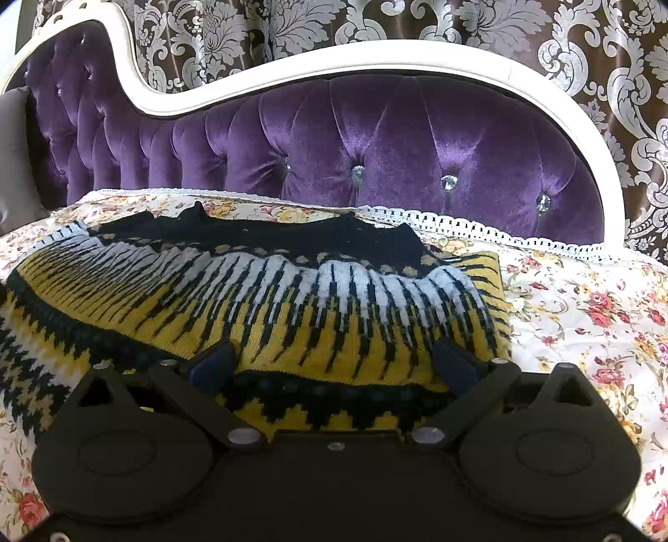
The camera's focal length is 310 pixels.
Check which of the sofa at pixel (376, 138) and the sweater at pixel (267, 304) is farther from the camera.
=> The sofa.
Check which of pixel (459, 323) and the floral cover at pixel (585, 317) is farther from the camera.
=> The floral cover at pixel (585, 317).
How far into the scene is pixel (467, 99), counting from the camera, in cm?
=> 24.7 cm.
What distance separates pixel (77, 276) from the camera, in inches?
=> 7.2 in.
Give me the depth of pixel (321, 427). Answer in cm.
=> 10.4 cm.
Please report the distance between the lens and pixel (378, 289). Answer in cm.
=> 16.7 cm.
